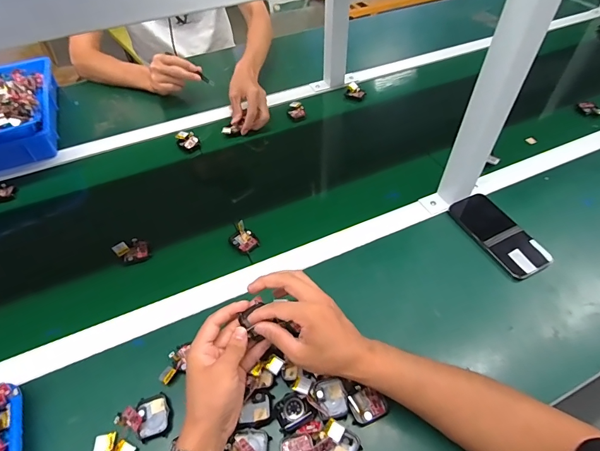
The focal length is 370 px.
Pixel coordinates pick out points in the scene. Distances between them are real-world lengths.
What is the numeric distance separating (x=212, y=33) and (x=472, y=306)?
0.951 m

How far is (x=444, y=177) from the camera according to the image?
23.92 inches

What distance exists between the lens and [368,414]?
422 millimetres

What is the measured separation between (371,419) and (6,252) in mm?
768

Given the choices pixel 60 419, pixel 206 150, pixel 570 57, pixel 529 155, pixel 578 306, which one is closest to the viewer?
pixel 60 419

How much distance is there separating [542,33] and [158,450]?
63.7 centimetres

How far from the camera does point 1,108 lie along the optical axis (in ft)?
2.146

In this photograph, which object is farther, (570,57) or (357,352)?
(570,57)

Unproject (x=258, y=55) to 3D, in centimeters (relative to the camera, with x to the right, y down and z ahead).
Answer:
(-9.7, -39.4, 84.8)

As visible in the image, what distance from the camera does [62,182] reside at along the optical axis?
2.338 ft

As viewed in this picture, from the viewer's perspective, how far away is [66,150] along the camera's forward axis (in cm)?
73.5

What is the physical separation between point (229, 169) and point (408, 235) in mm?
769

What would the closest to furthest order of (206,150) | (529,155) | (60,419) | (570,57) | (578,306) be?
(60,419), (578,306), (206,150), (529,155), (570,57)

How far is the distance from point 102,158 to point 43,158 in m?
0.104

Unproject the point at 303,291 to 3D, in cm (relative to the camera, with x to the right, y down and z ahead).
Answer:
(0.4, 7.2, 40.3)

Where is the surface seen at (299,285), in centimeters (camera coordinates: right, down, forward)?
(0.0, 6.6, 40.8)

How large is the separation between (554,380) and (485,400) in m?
0.143

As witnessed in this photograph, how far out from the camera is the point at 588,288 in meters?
0.513

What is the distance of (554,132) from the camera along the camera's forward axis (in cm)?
79.8

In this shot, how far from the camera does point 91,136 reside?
2.549 feet

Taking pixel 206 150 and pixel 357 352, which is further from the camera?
pixel 206 150

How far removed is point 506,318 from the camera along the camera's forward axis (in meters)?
0.491

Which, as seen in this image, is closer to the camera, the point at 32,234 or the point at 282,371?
the point at 282,371
